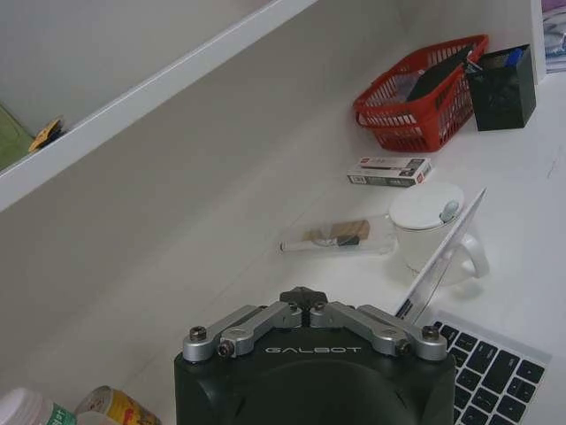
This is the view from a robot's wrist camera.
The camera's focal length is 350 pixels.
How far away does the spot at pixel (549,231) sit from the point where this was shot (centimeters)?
About 40.4 centimeters.
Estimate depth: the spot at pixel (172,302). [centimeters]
The depth is 56.4 centimeters.
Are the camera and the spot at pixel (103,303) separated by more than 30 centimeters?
yes
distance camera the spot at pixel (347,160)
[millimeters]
Looks like 730 millimeters.
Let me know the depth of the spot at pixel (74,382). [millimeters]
Its depth is about 499 millimeters.
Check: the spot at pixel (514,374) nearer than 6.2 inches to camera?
no
